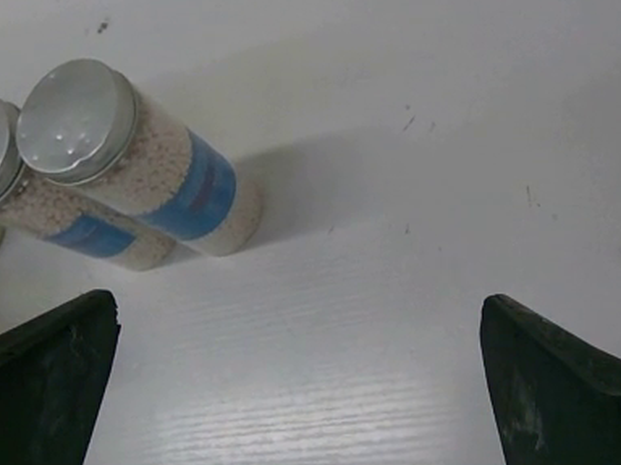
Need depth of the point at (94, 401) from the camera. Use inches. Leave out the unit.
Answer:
5.5
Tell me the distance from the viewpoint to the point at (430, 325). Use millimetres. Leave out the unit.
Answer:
350
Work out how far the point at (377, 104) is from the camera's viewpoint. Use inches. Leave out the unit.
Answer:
15.7
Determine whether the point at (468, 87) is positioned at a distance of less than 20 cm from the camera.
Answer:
No.
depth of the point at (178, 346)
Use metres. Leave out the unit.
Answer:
0.402
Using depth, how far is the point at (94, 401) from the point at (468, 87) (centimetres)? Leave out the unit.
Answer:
30.6
